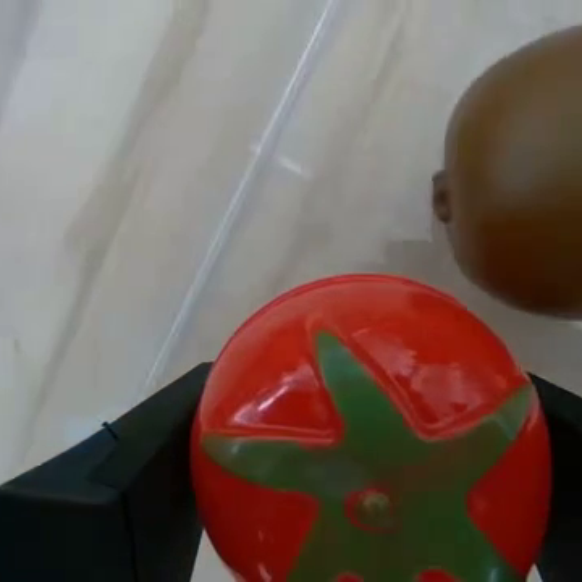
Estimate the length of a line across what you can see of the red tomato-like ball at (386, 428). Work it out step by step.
Real size ~ 4.8 cm
Edge pixels: (194, 428), (544, 428)
Size in the image = 544 - 194 = 350 px
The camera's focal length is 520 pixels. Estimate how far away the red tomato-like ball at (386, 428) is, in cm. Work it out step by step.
Distance from the camera = focal length * real size / size in the image = 520 * 4.8 / 350 = 7.1 cm
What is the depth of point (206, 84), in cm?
13.6
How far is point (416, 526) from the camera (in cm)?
6.4
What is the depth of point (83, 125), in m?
0.14
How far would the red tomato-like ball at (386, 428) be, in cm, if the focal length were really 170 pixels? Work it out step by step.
Distance from the camera = focal length * real size / size in the image = 170 * 4.8 / 350 = 2.3 cm
